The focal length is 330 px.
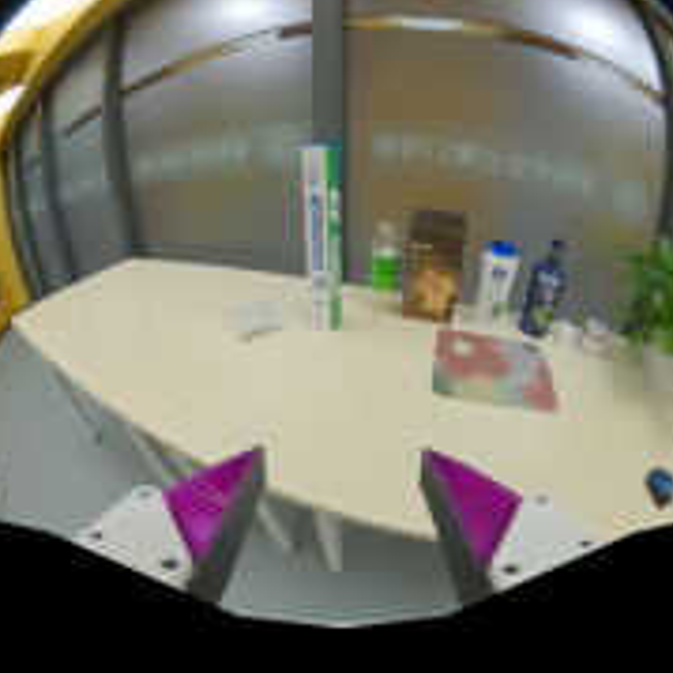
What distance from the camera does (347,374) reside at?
0.607m

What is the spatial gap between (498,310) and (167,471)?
1049mm

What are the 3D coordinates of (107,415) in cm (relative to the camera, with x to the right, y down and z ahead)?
(-129.1, 45.0, 147.5)

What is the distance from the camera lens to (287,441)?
0.485m

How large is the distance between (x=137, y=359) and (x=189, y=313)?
0.650 feet

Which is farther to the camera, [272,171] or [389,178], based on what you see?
[272,171]

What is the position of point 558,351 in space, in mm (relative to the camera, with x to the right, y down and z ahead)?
(510, 37, 633)

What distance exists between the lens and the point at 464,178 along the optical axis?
70.9cm

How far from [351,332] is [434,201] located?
1.345 ft

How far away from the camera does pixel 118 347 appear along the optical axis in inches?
26.75

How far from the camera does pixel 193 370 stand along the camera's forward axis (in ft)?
2.025

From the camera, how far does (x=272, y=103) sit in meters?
0.726

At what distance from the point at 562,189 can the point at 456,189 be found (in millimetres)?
288

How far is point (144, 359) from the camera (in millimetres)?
644

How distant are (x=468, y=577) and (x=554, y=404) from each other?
1.888ft

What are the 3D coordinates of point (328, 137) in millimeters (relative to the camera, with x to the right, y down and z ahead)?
(-20, -480, 691)

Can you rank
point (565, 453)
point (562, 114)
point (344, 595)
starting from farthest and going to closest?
point (344, 595), point (562, 114), point (565, 453)

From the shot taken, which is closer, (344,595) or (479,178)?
(479,178)

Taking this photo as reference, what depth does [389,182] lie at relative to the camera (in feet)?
2.577

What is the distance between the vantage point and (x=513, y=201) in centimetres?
69.2

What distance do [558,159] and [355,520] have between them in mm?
876

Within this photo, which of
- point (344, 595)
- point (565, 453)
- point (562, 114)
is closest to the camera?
point (565, 453)

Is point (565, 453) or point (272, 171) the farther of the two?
point (272, 171)
